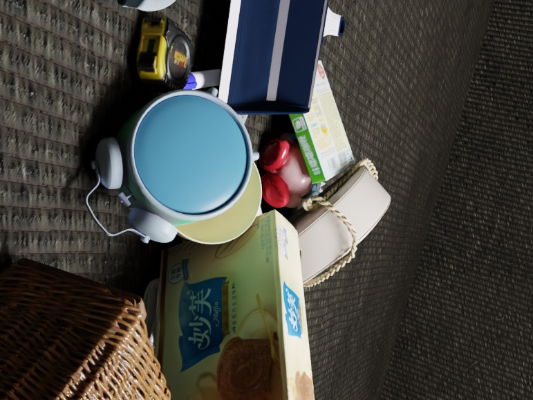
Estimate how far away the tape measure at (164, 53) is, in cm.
60.6
